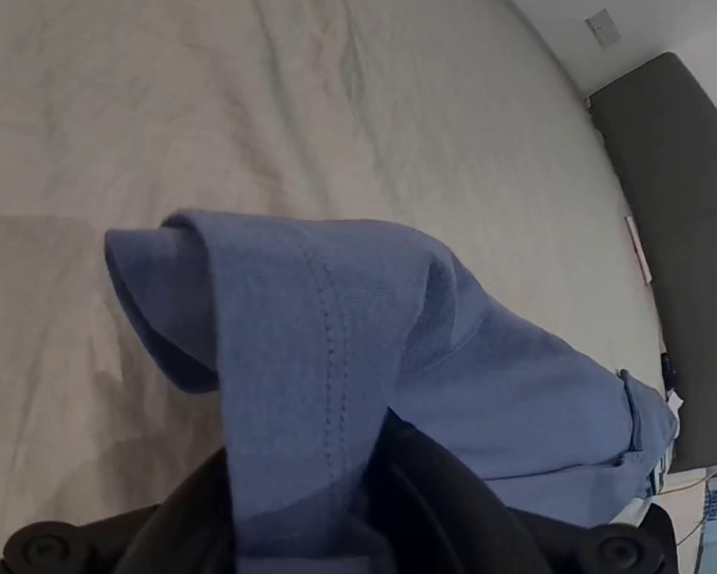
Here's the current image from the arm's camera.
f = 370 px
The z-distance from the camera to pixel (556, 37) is 1088mm.
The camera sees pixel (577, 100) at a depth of 973mm.
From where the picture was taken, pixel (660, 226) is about 978mm away.
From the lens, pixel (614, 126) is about 1164mm away.
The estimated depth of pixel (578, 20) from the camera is 991mm.
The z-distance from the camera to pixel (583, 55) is 1134mm.
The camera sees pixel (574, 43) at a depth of 1089mm.
